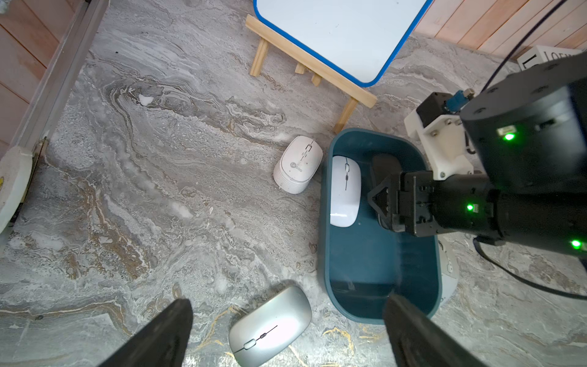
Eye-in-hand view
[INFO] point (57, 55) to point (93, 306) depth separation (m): 0.072
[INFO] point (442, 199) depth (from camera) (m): 0.204
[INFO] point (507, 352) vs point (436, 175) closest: point (436, 175)
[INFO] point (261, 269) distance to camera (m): 0.289
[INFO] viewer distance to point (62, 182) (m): 0.270
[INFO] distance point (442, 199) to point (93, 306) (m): 0.405
